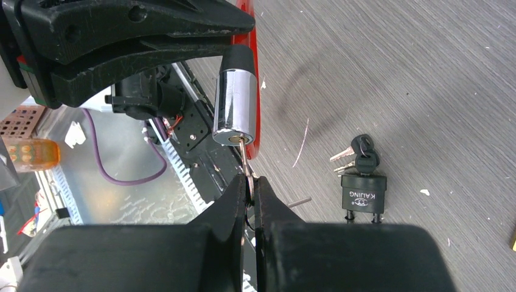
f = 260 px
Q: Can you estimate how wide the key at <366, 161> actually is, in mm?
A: 30 millimeters
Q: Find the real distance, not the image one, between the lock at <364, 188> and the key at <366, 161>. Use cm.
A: 3.6 centimeters
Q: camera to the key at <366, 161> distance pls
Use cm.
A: 34.6 centimeters
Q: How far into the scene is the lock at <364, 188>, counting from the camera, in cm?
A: 33.9 centimeters
